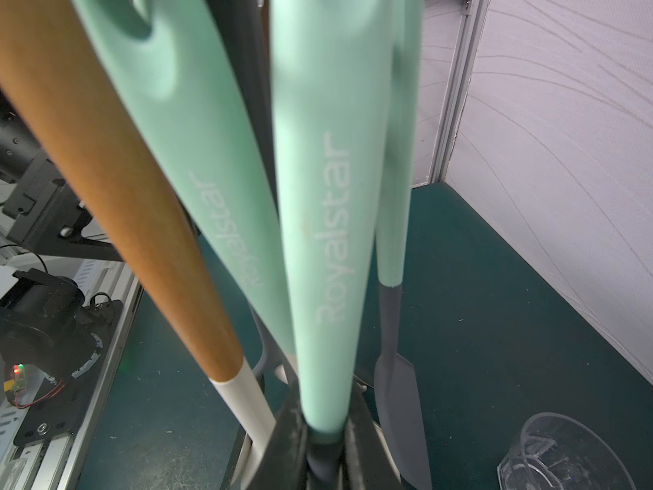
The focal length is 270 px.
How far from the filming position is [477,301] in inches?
19.34

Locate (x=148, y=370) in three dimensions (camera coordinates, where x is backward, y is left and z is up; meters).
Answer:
(-0.411, 0.267, -0.176)

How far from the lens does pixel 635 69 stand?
341 millimetres

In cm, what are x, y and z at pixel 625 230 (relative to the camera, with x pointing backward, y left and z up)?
(-38.6, -41.2, 1.9)

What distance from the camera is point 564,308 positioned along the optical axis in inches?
18.76

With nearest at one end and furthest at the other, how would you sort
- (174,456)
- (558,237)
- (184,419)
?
(174,456)
(184,419)
(558,237)

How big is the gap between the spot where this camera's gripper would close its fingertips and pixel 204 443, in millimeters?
342

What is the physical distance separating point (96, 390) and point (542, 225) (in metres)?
0.761

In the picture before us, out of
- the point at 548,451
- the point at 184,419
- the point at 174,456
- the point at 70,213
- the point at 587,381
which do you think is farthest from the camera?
the point at 587,381

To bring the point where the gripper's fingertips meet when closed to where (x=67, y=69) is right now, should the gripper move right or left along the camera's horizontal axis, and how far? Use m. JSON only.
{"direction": "left", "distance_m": 0.042}

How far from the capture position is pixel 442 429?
1.157 ft

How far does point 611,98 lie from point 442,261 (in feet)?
1.056

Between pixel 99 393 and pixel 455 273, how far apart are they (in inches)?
23.88

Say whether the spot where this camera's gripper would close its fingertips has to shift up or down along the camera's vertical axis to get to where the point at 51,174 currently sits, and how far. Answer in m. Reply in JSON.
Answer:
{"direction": "up", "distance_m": 0.088}

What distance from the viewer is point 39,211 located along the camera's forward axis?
0.159 meters

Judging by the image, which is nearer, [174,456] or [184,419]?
[174,456]

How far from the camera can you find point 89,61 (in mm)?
46

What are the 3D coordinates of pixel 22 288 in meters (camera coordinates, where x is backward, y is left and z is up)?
(-0.322, 0.363, -0.048)

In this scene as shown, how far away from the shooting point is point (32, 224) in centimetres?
15.8

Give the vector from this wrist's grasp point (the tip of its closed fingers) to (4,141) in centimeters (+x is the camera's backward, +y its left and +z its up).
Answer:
(-8.3, 21.6, 11.3)

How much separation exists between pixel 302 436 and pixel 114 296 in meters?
0.586

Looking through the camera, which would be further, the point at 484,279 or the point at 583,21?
the point at 484,279

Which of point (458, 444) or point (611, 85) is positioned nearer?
point (458, 444)

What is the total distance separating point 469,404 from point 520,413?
6.3cm

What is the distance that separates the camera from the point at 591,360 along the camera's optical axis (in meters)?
0.412

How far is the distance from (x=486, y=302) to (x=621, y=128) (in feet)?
0.946

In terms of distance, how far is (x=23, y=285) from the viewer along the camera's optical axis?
0.323 meters
